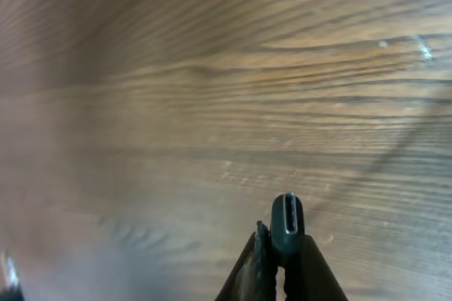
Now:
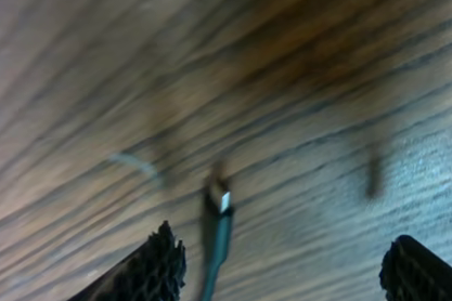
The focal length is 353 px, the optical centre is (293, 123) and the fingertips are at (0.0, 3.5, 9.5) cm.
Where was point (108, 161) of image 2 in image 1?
[407, 38]
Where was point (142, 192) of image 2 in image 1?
[412, 65]
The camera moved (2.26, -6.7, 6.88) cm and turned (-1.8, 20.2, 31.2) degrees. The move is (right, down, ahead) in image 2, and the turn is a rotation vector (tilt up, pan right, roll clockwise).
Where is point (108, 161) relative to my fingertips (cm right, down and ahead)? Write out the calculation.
Match in image 1: (407, 38)
Lens distortion: small
With the camera's turn undone = (407, 38) rotated by (1.8, -20.2, -31.2) degrees = (223, 16)
Parallax in y = 16 − 161 = -145 px
Pixels from centre = 16 − 123 = -107 px
Depth = (focal length × move down − pixels from centre × move ahead) ÷ parallax = (353 × (-6.7) − (-107) × 6.88) ÷ (-145) = (-2365.1 − (-736.16)) ÷ (-145) = -1628.94 ÷ (-145) = 11.2 cm
Right of the camera = (x − centre x) × depth ÷ focal length = (108 − 293) × 11.2 ÷ 353 = -5.9 cm
Down from the camera = (y − centre y) × depth ÷ focal length = (161 − 123) × 11.2 ÷ 353 = 1.2 cm
From the fingertips = (right, down, depth) − fingertips = (-5.9, 1.2, 11.2) − (0.0, 3.5, 9.5) = (-5.9, -2.3, 1.7) cm
Is that point where the fingertips would close? no
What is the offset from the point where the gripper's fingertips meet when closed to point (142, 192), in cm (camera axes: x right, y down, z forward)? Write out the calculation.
Match in image 1: (412, 65)
Lens distortion: small
With the camera's turn undone = (412, 65) rotated by (1.8, -20.2, -31.2) degrees = (241, 37)
Parallax in y = 37 − 192 = -155 px
Pixels from centre = 37 − 123 = -86 px
Depth = (focal length × move down − pixels from centre × move ahead) ÷ parallax = (353 × (-6.7) − (-86) × 6.88) ÷ (-155) = (-2365.1 − (-591.68)) ÷ (-155) = -1773.42 ÷ (-155) = 11.4 cm
Right of the camera = (x − centre x) × depth ÷ focal length = (142 − 293) × 11.4 ÷ 353 = -4.9 cm
Down from the camera = (y − centre y) × depth ÷ focal length = (192 − 123) × 11.4 ÷ 353 = 2.2 cm
From the fingertips = (right, down, depth) − fingertips = (-4.9, 2.2, 11.4) − (0.0, 3.5, 9.5) = (-4.9, -1.3, 1.9) cm
Is that point where the fingertips would close? no
